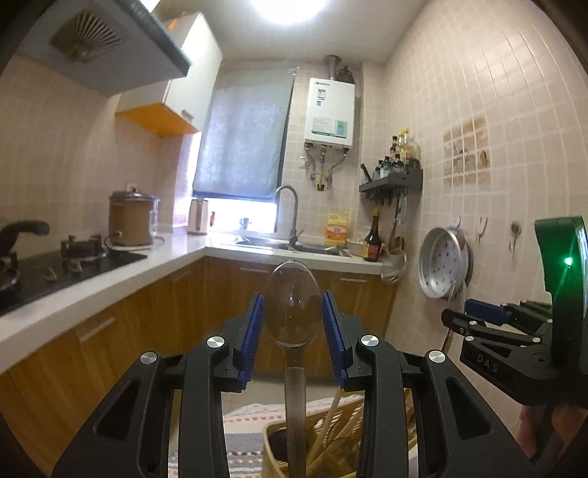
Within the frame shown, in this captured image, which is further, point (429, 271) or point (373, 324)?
point (373, 324)

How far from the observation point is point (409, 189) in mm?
1005

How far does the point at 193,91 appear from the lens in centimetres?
103.2

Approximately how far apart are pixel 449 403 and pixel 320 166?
1643 mm

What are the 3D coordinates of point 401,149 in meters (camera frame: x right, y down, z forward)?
(0.561, -0.491, 1.024)

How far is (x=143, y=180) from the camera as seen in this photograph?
1.222 m

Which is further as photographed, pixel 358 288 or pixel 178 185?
pixel 178 185

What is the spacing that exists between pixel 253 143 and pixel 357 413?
170.3 centimetres

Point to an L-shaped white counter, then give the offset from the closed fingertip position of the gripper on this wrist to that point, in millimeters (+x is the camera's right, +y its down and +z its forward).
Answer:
(121, 279), offset (-459, 63, 336)

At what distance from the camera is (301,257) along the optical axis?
1091 millimetres

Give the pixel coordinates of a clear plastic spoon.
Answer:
(293, 309)

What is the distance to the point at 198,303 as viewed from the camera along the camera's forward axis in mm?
1073

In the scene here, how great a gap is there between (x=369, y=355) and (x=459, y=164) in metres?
0.891

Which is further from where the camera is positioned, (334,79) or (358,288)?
(334,79)

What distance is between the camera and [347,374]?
0.211 ft

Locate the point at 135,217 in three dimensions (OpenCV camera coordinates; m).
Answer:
(-0.713, -0.117, 0.827)

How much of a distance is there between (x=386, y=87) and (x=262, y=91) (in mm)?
971

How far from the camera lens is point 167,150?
52.06 inches

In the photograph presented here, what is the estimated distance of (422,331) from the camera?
31.90 inches
